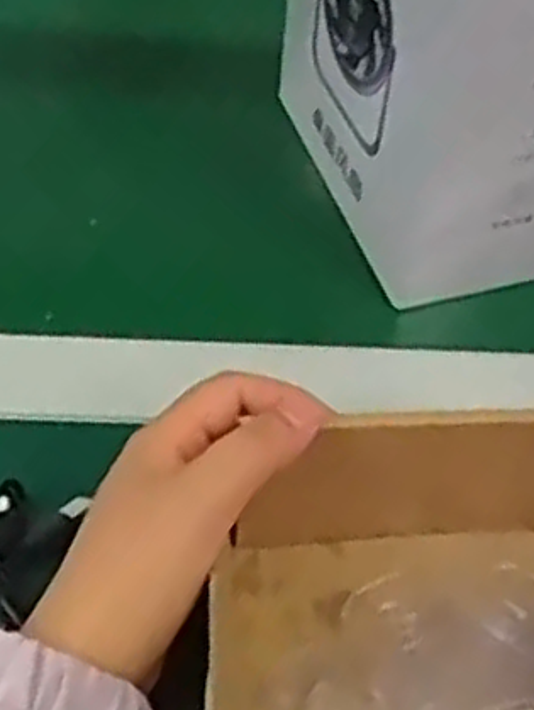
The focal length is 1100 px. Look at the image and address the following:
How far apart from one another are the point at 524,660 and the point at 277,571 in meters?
0.092

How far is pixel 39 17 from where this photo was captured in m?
0.679

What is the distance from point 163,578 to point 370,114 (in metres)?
0.237

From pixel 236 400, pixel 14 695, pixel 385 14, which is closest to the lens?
pixel 14 695

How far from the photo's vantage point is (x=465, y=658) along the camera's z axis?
39.2 centimetres

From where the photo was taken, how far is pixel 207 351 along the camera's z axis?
0.474 meters

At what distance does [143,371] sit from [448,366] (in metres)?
0.132

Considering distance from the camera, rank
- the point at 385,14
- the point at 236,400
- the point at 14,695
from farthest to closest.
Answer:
the point at 385,14 > the point at 236,400 > the point at 14,695

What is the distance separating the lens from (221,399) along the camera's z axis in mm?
379

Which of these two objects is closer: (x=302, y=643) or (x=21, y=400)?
(x=302, y=643)

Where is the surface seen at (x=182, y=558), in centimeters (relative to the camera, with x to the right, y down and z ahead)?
(-2.5, 5.9, 33.8)

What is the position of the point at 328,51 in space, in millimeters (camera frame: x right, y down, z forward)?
(29, -144, 510)

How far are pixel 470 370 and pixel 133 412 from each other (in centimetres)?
14.7

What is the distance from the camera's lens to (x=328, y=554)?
0.422 meters

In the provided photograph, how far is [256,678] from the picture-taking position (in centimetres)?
39.8

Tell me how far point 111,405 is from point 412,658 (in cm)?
15.6

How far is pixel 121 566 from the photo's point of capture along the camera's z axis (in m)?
0.338

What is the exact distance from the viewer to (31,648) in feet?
1.055

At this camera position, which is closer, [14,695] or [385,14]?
[14,695]

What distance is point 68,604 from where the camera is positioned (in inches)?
13.36

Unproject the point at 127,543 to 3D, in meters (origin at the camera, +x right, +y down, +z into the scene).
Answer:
(-0.041, 0.055, 0.339)

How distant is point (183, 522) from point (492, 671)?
12.5cm
